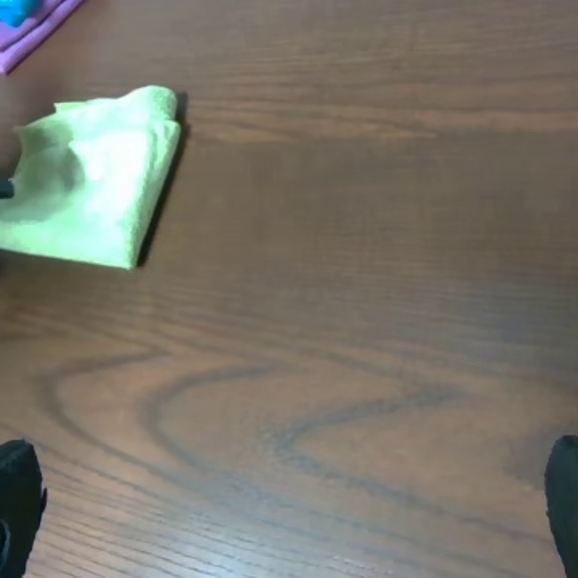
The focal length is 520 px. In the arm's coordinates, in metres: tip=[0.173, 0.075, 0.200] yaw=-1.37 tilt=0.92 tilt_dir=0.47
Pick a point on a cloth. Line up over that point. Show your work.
Cloth: pixel (100, 146)
Where the gripper would land: (417, 516)
Gap right in the picture ≈ -0.231 m
Gap up in the picture ≈ 0.285 m
Picture right, in the arm's axes = (cos(yaw), sin(yaw)) = (cos(-1.37), sin(-1.37)) = (0.199, -0.980)
Picture up, in the arm's axes = (-sin(yaw), cos(yaw)) = (0.980, 0.199)
Move = gap right × picture right + gap up × picture up = -0.231 × (0.199, -0.980) + 0.285 × (0.980, 0.199) = (0.233, 0.283) m
Target = tip + move = (0.173, 0.075) + (0.233, 0.283) = (0.406, 0.358) m
Length of the move = √(0.233² + 0.283²) = 0.367 m
Lined up before moving (within 0.02 m)? 0.367 ≥ 0.02, so no
